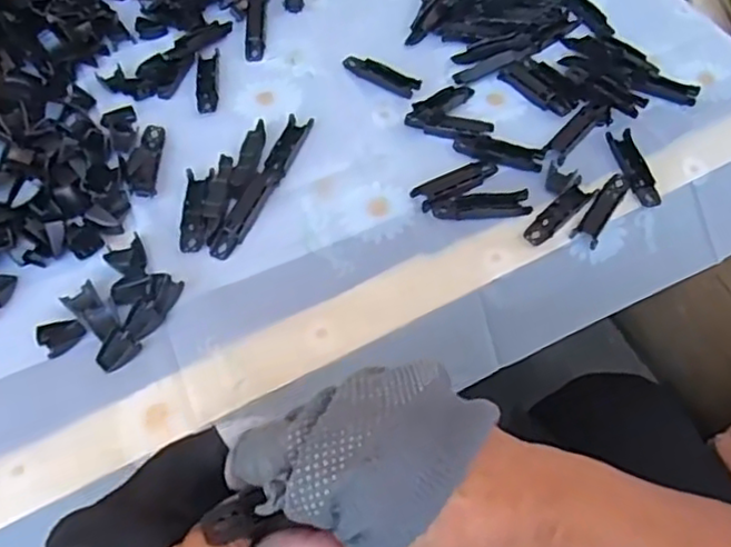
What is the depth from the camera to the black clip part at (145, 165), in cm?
49.9
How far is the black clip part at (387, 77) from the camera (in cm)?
56.5
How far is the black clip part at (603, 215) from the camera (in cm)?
49.2
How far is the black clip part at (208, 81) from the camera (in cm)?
55.3
